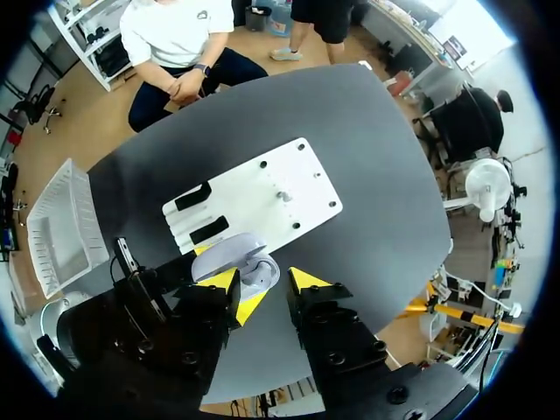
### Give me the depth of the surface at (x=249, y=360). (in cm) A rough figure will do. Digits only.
28

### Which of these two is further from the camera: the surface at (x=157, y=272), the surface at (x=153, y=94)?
surface at (x=153, y=94)

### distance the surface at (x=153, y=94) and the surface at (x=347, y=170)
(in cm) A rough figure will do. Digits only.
80

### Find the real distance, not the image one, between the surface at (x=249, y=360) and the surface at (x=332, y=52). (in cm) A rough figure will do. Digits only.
227

